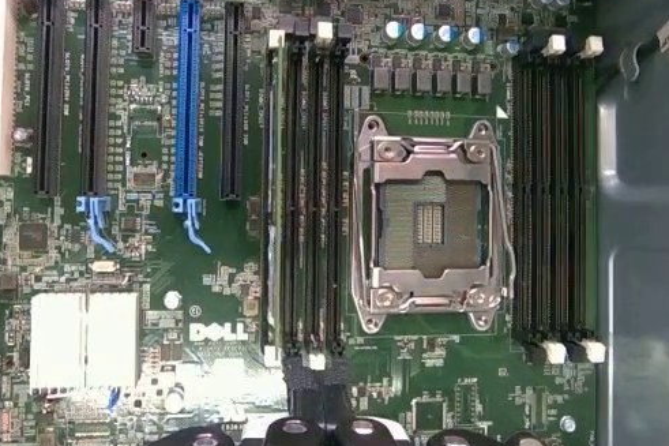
Looking at this photo, what's the depth of the CPU socket, in m? Leave out the unit.

0.259

Looking at this photo, what's the depth of the silver heatsink, in m? Leave out the unit.

0.232

How much jaw opening does the silver heatsink require, in m? Leave out the unit.

0.044

